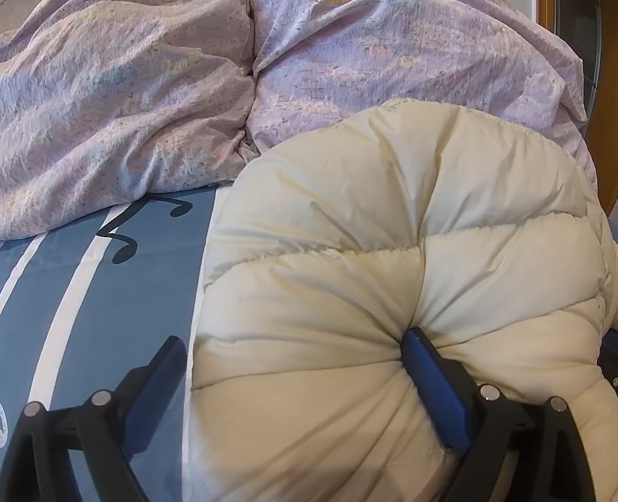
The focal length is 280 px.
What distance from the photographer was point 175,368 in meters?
0.10

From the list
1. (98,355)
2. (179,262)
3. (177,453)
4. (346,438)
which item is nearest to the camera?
(346,438)

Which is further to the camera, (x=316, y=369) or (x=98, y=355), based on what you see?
(x=98, y=355)

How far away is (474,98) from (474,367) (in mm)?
277

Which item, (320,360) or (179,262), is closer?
(320,360)

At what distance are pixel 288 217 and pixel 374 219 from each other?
32 mm

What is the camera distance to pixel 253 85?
273 mm

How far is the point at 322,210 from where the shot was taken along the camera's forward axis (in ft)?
0.33

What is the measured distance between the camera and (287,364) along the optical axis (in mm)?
90

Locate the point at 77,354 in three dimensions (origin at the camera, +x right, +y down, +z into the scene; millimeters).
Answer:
(-158, 70, 134)

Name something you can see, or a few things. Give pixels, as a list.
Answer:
- bedsheet [43, 293]

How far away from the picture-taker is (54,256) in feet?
0.68

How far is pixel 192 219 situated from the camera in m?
0.24

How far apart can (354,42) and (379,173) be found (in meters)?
0.21

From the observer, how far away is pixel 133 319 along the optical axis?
0.16 m

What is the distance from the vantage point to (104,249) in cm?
21.4

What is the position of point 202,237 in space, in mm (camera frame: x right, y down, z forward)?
(-89, -12, 223)

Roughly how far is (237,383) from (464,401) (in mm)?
75
